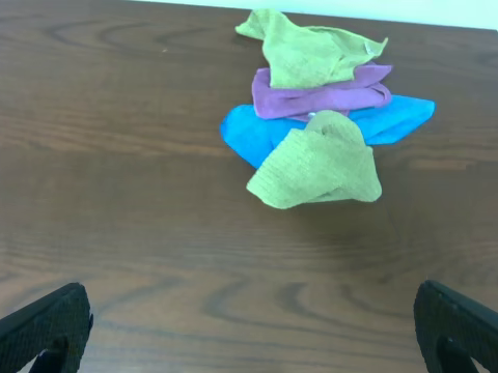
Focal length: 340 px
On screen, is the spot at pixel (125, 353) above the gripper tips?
No.
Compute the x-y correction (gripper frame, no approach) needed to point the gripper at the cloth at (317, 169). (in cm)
8.4 centimeters to the right; 8.2 centimeters down.
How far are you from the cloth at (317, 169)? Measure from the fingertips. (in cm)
33.1 centimeters.
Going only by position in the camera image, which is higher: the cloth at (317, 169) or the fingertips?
The cloth at (317, 169).
